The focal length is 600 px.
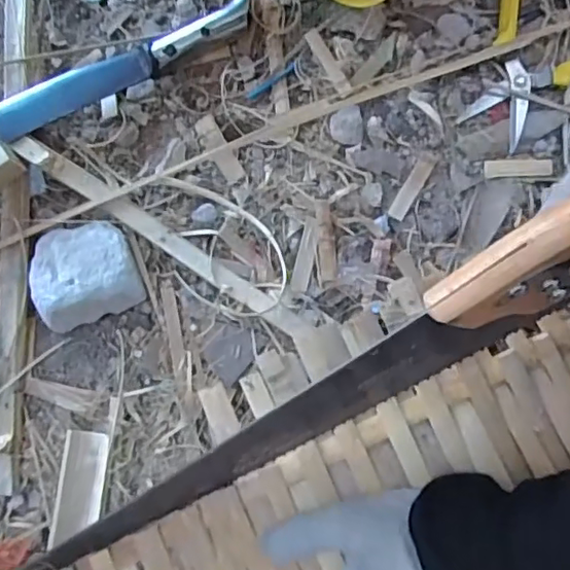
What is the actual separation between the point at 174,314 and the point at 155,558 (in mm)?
198

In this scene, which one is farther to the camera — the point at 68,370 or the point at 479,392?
the point at 68,370

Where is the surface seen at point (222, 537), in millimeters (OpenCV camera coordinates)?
(-44, 175, 423)

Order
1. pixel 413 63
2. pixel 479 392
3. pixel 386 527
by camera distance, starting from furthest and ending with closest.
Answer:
pixel 413 63
pixel 479 392
pixel 386 527

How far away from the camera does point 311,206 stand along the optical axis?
1.790 ft

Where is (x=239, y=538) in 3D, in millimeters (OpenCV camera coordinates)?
(-32, 174, 422)

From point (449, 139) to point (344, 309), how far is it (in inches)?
7.31

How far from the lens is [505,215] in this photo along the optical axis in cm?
54.1

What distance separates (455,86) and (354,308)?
0.231 metres

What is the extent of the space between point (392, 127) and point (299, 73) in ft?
0.333

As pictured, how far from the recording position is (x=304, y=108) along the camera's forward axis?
0.558m

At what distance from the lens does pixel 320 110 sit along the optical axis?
1.775 feet

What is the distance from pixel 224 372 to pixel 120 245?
0.144 meters

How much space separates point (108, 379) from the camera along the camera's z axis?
533 mm

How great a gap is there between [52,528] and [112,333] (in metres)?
0.168

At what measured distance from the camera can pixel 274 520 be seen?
424 mm

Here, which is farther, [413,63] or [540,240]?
[413,63]

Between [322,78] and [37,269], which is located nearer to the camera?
[37,269]

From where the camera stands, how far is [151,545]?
42.1 cm

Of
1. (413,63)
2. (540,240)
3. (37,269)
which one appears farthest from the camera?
(413,63)

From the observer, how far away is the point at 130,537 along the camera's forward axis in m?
0.422

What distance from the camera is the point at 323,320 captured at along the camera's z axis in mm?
536

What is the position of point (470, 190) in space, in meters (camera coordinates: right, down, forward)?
(0.168, -0.086, 0.552)
